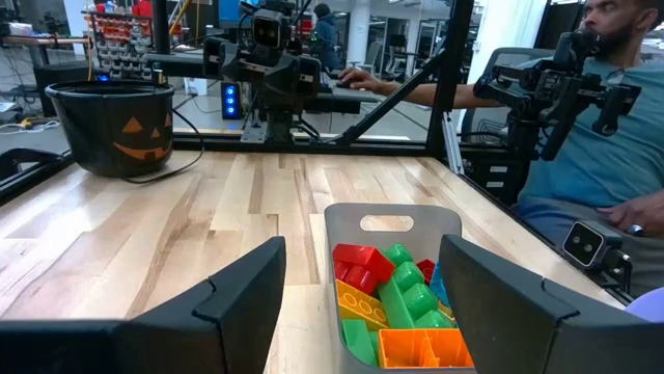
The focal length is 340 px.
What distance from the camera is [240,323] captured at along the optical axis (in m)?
0.070

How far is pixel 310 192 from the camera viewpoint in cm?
55.3

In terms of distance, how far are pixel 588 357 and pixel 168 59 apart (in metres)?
1.288

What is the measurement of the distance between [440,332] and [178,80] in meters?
1.206

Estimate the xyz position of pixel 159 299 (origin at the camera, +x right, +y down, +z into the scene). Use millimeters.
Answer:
(-163, 102, 309)

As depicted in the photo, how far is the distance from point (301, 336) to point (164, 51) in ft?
3.862

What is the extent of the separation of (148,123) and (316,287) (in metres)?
0.385

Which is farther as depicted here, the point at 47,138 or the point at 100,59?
the point at 100,59

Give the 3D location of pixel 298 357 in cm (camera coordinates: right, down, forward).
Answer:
(-2.9, 13.3, 26.5)

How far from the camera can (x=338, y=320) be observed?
0.212 meters

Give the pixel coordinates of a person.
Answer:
(583, 160)

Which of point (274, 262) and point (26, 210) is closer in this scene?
point (274, 262)

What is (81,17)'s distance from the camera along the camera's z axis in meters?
4.073

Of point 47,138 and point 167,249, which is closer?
point 167,249

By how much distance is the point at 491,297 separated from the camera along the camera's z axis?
7.5 centimetres

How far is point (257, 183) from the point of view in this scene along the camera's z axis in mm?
571

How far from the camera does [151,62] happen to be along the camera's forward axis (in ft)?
3.638

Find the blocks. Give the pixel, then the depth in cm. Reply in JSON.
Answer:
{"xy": [389, 301], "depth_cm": 28.3}

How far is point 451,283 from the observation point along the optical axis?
0.311 ft
